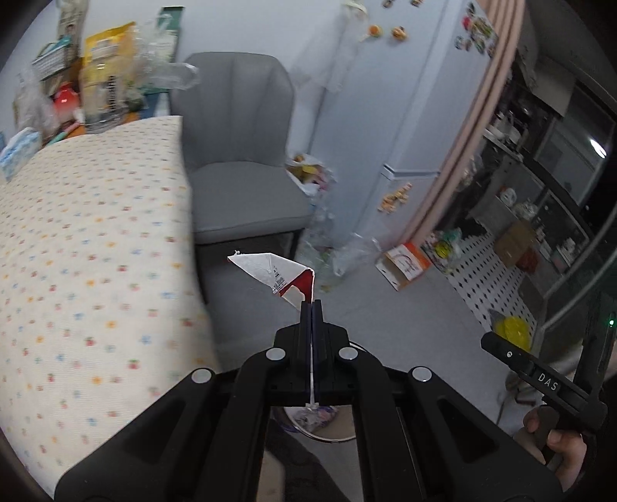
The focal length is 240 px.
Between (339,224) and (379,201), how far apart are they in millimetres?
288

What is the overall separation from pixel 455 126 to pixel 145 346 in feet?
3.999

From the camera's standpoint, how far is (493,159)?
119.5 cm

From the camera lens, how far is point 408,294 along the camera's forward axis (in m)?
1.222

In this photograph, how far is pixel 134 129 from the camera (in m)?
0.350

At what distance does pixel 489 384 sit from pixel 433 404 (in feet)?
4.992

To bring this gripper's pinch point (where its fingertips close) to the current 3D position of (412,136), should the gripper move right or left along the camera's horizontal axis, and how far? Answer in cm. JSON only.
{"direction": "right", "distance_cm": 37.7}

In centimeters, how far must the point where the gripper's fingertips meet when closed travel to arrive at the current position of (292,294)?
1.6

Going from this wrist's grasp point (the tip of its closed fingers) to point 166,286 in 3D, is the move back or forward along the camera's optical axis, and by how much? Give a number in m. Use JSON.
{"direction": "forward", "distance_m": 0.038}

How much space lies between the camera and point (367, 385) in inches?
2.42

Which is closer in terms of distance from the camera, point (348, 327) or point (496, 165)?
point (348, 327)

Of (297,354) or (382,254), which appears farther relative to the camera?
(382,254)

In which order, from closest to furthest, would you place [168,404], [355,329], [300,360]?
[168,404], [300,360], [355,329]

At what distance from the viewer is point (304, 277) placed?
141 mm

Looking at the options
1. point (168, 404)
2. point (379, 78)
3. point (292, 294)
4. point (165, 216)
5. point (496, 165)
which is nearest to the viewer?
point (168, 404)

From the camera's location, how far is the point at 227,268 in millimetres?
1052

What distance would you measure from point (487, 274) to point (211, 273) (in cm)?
203.2

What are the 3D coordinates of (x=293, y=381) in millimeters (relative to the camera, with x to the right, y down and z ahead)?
(-5, 44, 69)

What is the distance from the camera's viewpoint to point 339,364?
3.00 inches

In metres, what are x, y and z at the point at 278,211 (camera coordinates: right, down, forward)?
(-0.095, -0.114, 0.743)

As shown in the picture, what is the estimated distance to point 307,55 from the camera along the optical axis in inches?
31.34

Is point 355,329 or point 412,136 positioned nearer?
point 412,136

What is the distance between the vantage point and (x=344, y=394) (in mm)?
66

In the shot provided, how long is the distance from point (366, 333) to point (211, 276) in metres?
0.748

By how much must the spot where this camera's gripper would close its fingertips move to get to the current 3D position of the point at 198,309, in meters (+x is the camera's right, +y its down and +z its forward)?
(-0.094, 0.018, 0.052)

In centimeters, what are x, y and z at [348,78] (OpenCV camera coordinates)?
(17.5, -74.6, 84.0)

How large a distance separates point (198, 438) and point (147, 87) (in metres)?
0.664
